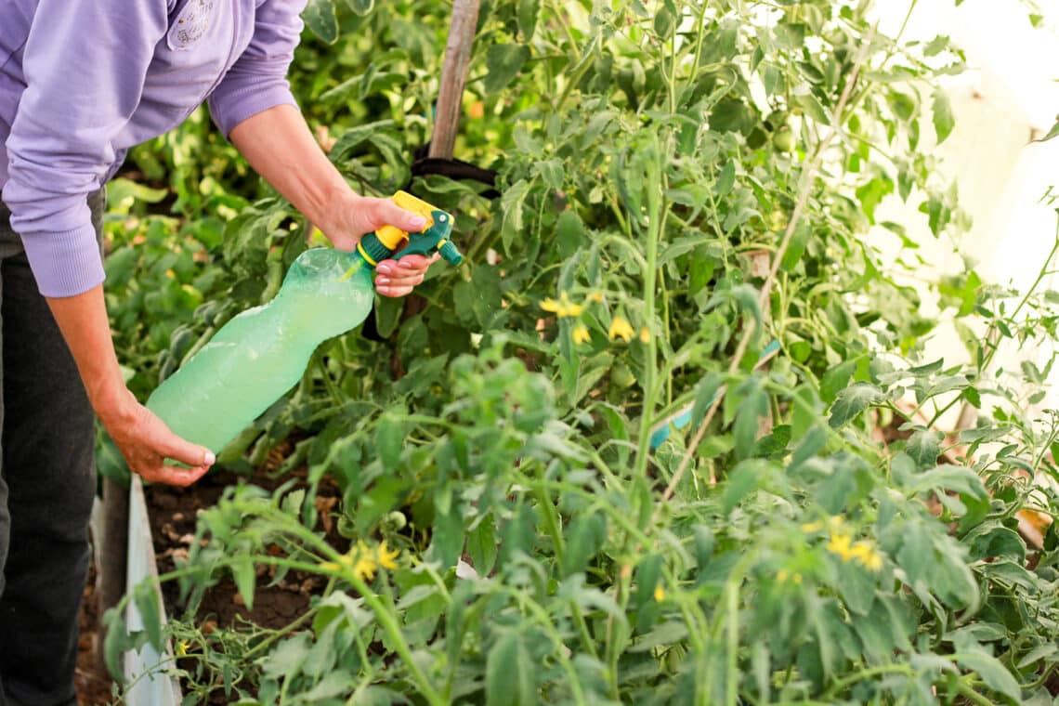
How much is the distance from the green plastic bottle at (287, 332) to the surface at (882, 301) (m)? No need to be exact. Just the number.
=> 0.6
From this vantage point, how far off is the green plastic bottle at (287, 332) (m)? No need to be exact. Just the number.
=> 1.6
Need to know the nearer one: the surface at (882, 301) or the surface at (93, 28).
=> surface at (93, 28)
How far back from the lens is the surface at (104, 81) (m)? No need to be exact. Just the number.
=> 1.3
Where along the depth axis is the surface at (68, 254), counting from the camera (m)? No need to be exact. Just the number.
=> 1.4
